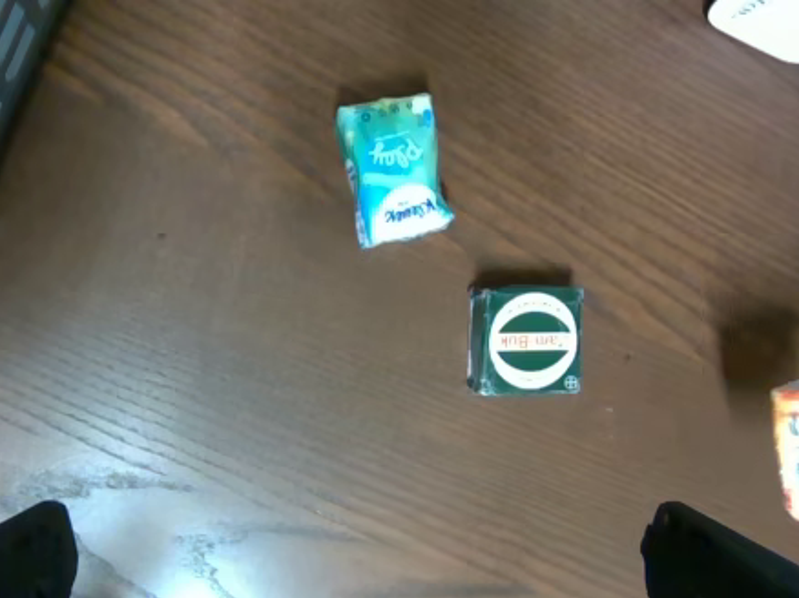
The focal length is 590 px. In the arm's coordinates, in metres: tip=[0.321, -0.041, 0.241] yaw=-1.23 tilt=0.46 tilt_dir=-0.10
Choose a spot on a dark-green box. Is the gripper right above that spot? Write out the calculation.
Dark-green box: pixel (526, 318)
Spot straight below the gripper: (262, 369)
Gap right in the picture ≈ 0.148 m
Gap up in the picture ≈ 0.031 m
Picture right, in the arm's axes = (cos(yaw), sin(yaw)) = (cos(-1.23), sin(-1.23)) = (0.334, -0.942)
Picture up, in the arm's axes = (-sin(yaw), cos(yaw)) = (0.942, 0.334)
Move = gap right × picture right + gap up × picture up = 0.148 × (0.334, -0.942) + 0.031 × (0.942, 0.334) = (0.079, -0.129) m
New position = tip + move = (0.321, -0.041) + (0.079, -0.129) = (0.400, -0.170) m
Distance to move = √(0.079² + (-0.129)²) = 0.151 m
Lined up (within 0.02 m)? 0.151 ≥ 0.02, so no
